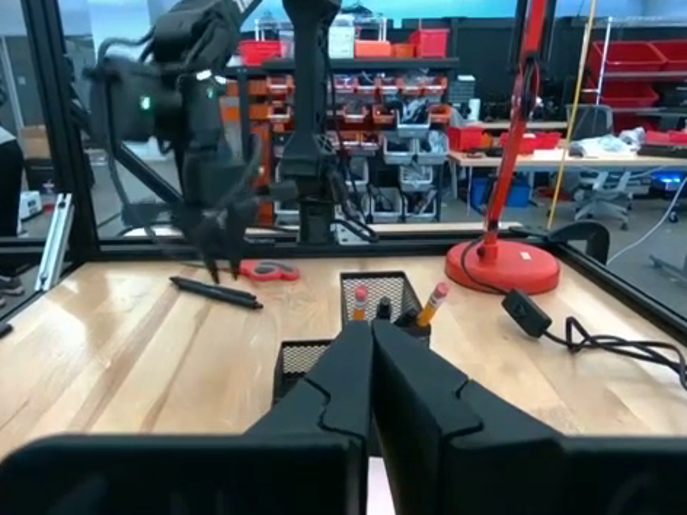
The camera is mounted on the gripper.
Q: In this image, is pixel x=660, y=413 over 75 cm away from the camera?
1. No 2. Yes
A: 1
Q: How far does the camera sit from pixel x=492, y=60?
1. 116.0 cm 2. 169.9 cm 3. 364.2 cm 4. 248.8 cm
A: 3
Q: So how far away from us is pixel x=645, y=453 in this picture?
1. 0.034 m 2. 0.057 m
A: 1
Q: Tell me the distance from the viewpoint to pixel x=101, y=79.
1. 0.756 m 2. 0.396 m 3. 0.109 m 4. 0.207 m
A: 2
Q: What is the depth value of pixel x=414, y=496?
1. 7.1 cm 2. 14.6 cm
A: 1
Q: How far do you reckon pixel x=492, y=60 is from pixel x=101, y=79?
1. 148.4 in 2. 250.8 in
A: 1
